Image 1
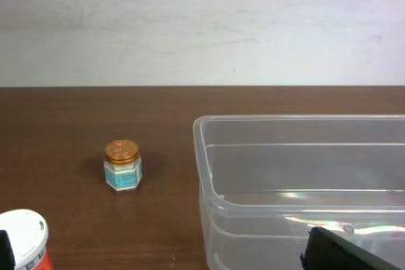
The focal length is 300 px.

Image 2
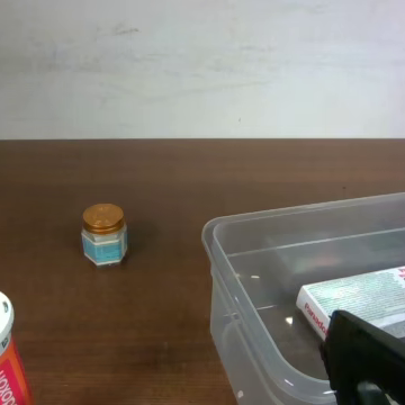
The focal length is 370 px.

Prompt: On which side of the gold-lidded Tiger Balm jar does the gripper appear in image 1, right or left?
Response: right

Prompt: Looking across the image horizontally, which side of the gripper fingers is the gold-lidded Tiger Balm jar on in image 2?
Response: left

